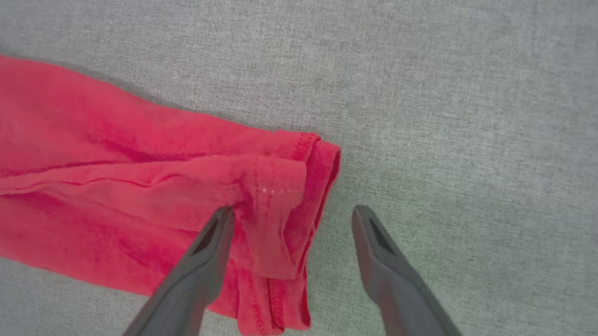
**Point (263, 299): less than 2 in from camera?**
No.

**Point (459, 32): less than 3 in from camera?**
No.

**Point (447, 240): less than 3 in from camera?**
No.

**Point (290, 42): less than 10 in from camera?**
Yes.

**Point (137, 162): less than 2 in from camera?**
No.

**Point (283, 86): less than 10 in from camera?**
Yes.

